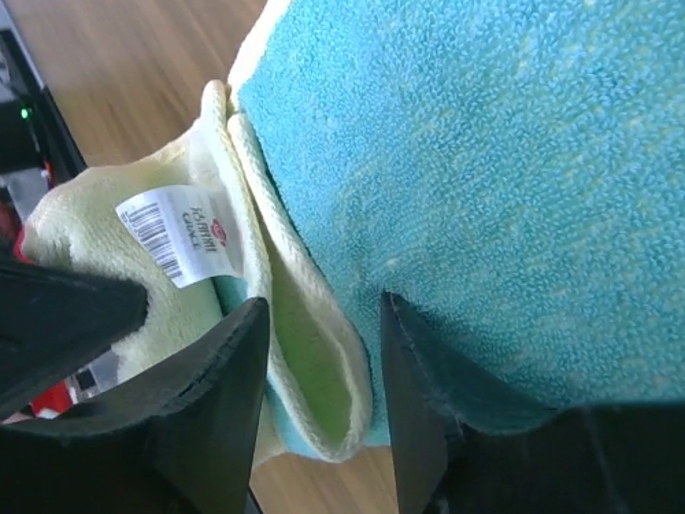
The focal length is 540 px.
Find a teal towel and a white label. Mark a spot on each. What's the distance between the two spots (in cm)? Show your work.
Teal towel: at (510, 106), depth ≈ 9.5 cm
White label: at (181, 222), depth ≈ 16.1 cm
Difference across the image ≈ 8.0 cm
Depth difference = 16.1 - 9.5 = 6.6 cm
Total distance = sqrt(difference across the image^2 + depth difference^2) = sqrt(8.0^2 + 6.6^2) = 10.4 cm
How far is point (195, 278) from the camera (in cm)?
16.1
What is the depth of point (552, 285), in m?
0.101
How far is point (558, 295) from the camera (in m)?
0.101
